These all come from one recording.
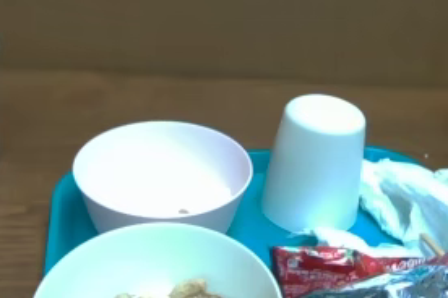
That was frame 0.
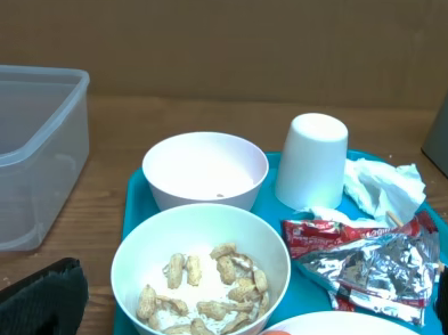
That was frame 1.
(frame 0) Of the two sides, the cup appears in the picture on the right.
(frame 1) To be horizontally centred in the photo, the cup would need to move left.
